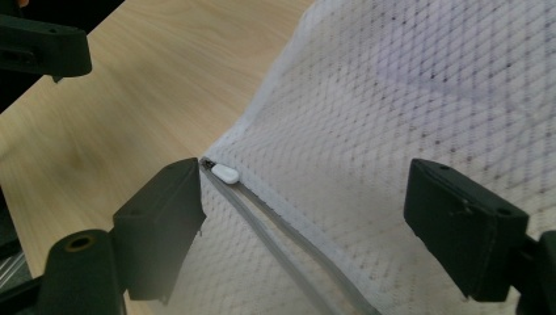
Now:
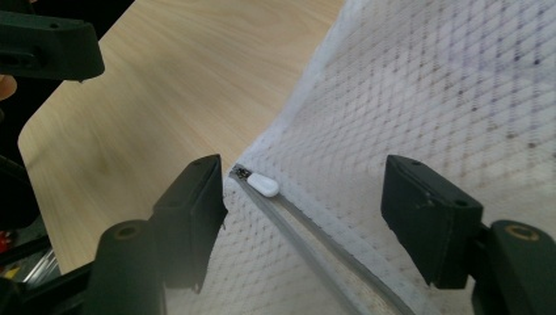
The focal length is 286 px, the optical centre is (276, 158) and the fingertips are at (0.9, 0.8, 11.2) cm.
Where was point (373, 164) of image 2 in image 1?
[322, 159]
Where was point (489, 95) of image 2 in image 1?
[402, 101]
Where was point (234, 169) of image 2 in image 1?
[201, 161]
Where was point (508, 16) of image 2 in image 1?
[417, 42]
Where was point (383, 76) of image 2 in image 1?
[328, 85]
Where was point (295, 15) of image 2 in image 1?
[261, 32]
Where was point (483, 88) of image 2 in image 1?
[397, 95]
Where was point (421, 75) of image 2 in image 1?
[356, 84]
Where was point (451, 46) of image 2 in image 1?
[378, 63]
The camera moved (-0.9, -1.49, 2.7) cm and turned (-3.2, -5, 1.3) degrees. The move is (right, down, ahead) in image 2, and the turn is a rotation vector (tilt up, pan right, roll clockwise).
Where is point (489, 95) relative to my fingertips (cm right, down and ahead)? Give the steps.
Match in image 1: (402, 101)
Lens distortion: small
Corrected for the turn = (402, 101) rotated by (3.2, 5, -1.3) degrees = (433, 78)
Disparity in x = 433 − 489 = -56 px
Pixels from centre = 433 − 276 = 157 px
Depth = (focal length × move right − pixels from centre × move ahead) ÷ disparity = (286 × (-0.9) − 157 × 2.7) ÷ (-56) = (-257.4 − 423.9) ÷ (-56) = -681.3 ÷ (-56) = 12.2 cm
Right of the camera = (x − centre x) × depth ÷ focal length = (489 − 276) × 12.2 ÷ 286 = 9.1 cm
Down from the camera = (y − centre y) × depth ÷ focal length = (95 − 158) × 12.2 ÷ 286 = -2.7 cm
From the fingertips = (right, down, depth) − fingertips = (9.1, -2.7, 12.2) − (0.9, 0.8, 11.2) = (8.2, -3.5, 1.0) cm
Between the fingers? no
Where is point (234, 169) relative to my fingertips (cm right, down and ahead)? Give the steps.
Match in image 1: (201, 161)
Lens distortion: small
Corrected for the turn = (201, 161) rotated by (3.2, 5, -1.3) degrees = (227, 146)
Disparity in y = 146 − 169 = -23 px
Pixels from centre = 146 − 158 = -12 px
Depth = (focal length × move down − pixels from centre × move ahead) ÷ disparity = (286 × (-1.49) − (-12) × 2.7) ÷ (-23) = (-426.14 − (-32.4)) ÷ (-23) = -393.74 ÷ (-23) = 17.1 cm
Right of the camera = (x − centre x) × depth ÷ focal length = (234 − 276) × 17.1 ÷ 286 = -2.5 cm
Down from the camera = (y − centre y) × depth ÷ focal length = (169 − 158) × 17.1 ÷ 286 = 0.7 cm
From the fingertips = (right, down, depth) − fingertips = (-2.5, 0.7, 17.1) − (0.9, 0.8, 11.2) = (-3.4, -0.1, 5.9) cm
Between the fingers? no
